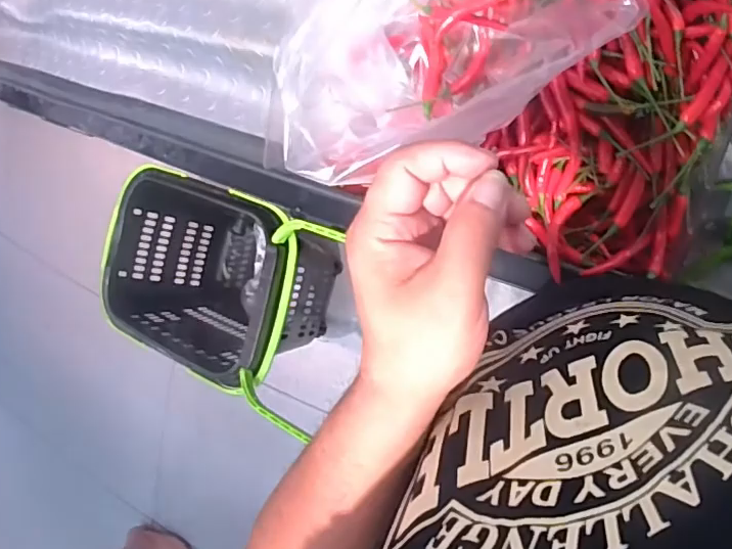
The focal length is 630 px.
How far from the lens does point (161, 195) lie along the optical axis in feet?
4.776

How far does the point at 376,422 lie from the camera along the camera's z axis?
326 millimetres

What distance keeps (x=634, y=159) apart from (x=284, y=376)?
0.896 m

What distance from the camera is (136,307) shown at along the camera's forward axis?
4.660 ft

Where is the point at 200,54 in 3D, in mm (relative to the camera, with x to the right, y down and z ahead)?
(-209, -245, 695)

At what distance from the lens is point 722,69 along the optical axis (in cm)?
38.6

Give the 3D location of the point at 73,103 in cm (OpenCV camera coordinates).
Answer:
(-45.0, -23.1, 83.4)

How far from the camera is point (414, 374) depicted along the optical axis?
0.307 metres

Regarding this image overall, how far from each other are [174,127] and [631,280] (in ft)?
1.851

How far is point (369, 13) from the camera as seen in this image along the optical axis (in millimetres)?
537

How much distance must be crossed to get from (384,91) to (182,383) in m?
1.397

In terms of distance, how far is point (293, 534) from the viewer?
0.369 meters

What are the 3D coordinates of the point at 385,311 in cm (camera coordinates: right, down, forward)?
(0.9, 1.7, 29.8)

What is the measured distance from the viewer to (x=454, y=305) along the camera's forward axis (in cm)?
28.4

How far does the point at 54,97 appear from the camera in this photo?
849 mm
